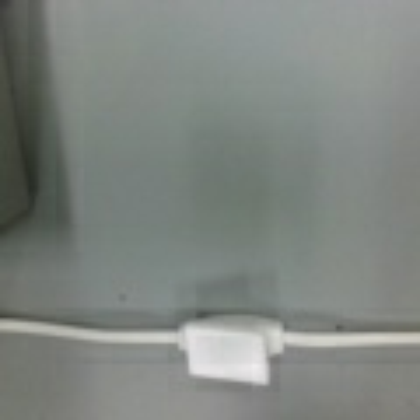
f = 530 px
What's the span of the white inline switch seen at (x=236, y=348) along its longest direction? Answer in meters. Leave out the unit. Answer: 0.051
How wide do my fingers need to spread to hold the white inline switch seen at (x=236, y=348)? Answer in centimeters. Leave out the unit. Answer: 3.4
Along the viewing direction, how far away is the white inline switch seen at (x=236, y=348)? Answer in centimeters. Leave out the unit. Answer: 28.0
